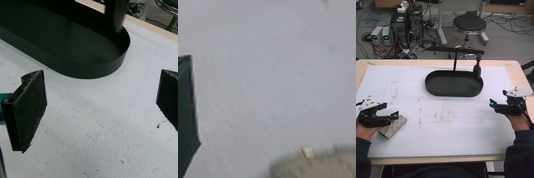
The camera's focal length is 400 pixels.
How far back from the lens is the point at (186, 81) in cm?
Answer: 10.1 centimetres.
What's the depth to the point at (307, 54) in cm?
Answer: 21.0 centimetres.
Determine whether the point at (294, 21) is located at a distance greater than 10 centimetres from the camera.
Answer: Yes.
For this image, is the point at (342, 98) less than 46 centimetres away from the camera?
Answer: Yes.
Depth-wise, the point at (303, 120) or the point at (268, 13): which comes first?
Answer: The point at (303, 120).
